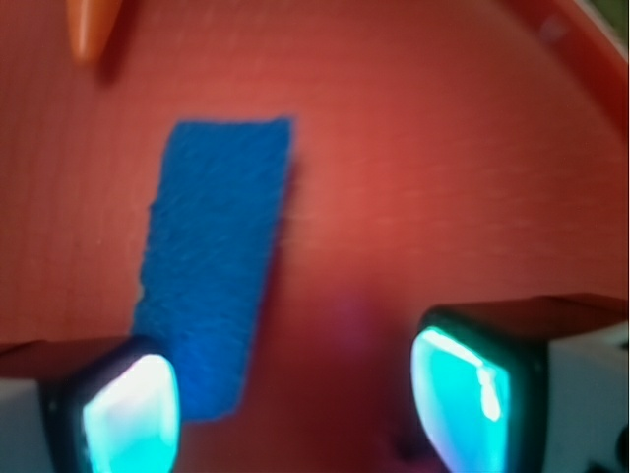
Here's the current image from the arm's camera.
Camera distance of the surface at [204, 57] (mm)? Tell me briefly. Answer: The depth of the surface at [204, 57] is 96 millimeters.
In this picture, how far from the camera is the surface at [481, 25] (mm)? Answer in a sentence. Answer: Relative to the camera, the surface at [481, 25] sits at a depth of 101 millimeters.
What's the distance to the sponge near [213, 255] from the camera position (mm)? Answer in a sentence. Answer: The z-distance from the camera to the sponge near [213, 255] is 88 millimeters.
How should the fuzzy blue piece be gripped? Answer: Close the fingers gently across its narrower width, since it looks soft.
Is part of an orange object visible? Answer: Yes, at the top left.
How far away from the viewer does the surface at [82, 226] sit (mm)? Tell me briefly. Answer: The depth at the surface at [82, 226] is 89 millimeters.
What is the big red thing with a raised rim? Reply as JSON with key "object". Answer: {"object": "tray"}
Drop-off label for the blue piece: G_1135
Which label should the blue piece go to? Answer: G_1135
